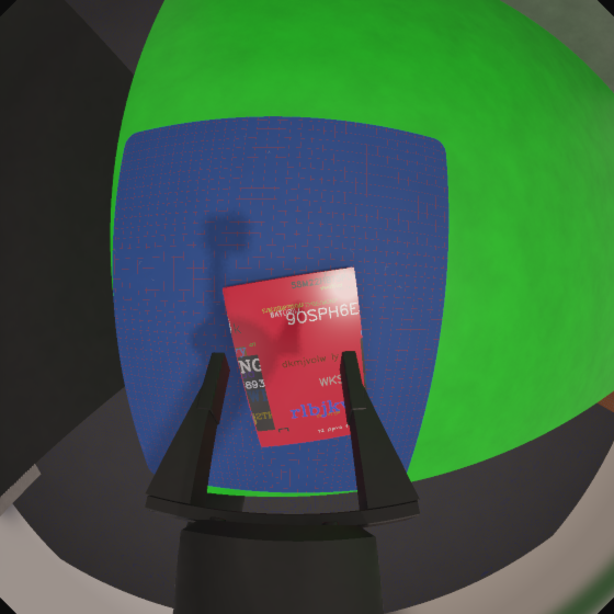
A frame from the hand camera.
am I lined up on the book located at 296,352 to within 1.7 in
no

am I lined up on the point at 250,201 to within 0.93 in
no

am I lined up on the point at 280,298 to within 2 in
yes

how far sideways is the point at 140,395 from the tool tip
left: 7.2 in

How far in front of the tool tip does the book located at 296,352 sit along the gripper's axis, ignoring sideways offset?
about 3.1 in

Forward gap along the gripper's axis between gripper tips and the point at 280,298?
about 4.0 in

